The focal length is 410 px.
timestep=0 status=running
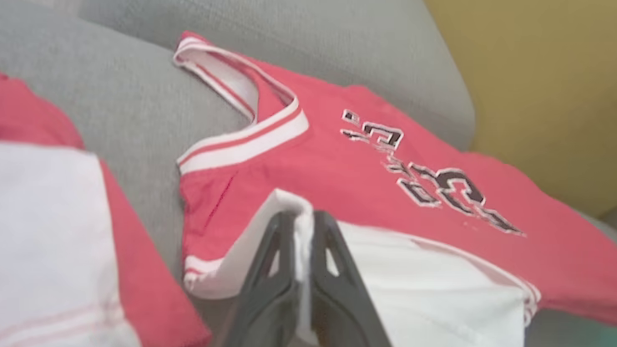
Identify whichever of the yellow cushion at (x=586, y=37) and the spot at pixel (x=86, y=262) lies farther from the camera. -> the yellow cushion at (x=586, y=37)
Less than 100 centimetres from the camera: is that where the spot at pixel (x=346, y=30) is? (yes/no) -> yes
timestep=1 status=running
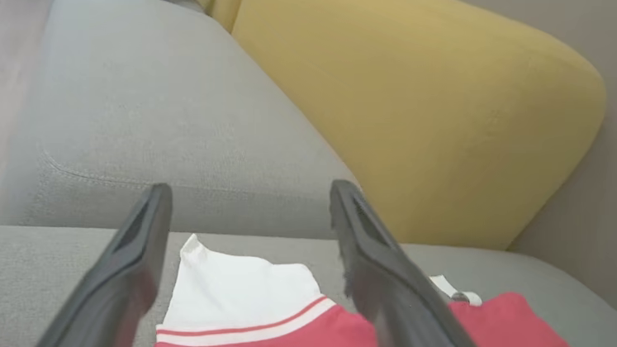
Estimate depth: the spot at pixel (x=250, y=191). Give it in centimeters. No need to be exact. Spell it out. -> fifty-eight centimetres
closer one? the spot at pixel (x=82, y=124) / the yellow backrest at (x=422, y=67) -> the spot at pixel (x=82, y=124)
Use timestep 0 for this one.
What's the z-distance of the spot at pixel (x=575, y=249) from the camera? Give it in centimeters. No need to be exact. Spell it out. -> thirty-four centimetres
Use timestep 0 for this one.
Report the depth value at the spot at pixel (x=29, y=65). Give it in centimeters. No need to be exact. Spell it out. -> twenty-two centimetres
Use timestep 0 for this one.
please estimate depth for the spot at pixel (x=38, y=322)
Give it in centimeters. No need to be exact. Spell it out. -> nine centimetres
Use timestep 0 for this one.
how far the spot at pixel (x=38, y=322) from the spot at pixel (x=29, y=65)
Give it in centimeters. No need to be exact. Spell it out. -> eighteen centimetres
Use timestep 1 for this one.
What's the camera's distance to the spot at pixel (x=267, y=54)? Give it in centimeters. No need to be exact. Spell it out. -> one hundred twenty-one centimetres
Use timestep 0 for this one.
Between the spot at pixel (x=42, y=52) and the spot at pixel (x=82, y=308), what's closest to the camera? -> the spot at pixel (x=82, y=308)
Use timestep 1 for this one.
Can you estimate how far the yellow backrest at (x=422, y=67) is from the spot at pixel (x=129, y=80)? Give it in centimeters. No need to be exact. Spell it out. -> fifty-one centimetres
